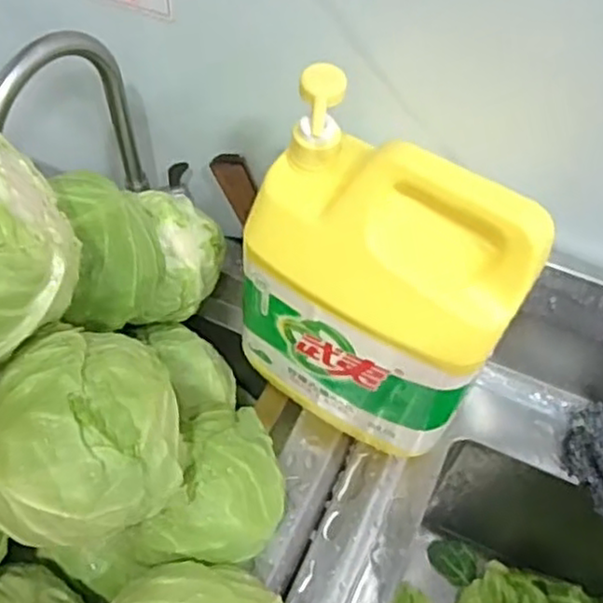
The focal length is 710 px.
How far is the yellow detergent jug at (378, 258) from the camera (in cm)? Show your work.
Opposite edges: (254, 198), (496, 348)
Real span ≈ 21.5 cm
Apparent span = √((496 − 254)² + (348 − 198)²) = 285 px
Distance from the camera = focal length × real span ÷ apparent span = 710 × 21.5 ÷ 285 = 53.6 cm
